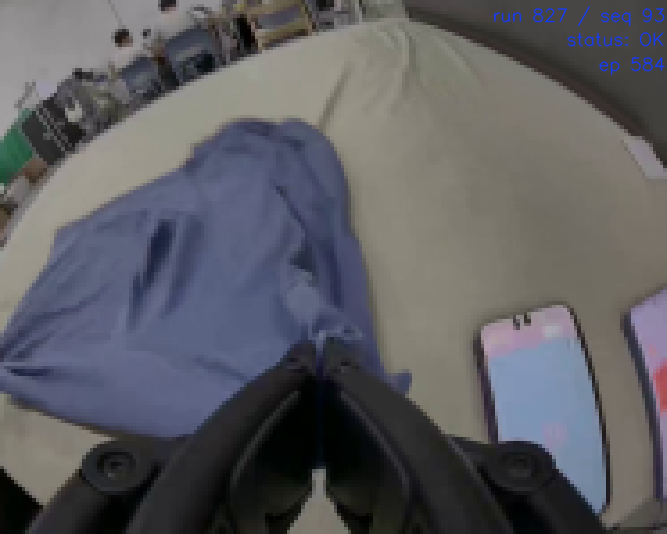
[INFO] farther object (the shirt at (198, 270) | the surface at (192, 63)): surface at (192, 63)
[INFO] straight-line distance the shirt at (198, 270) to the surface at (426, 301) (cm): 21.5
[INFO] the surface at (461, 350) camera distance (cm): 18.7
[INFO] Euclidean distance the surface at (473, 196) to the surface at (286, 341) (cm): 21.8
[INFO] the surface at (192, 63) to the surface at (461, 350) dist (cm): 336.6
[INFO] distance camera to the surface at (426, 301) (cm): 21.5
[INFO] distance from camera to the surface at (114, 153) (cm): 73.0
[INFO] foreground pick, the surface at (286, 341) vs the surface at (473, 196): surface at (286, 341)
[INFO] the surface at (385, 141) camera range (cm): 34.5
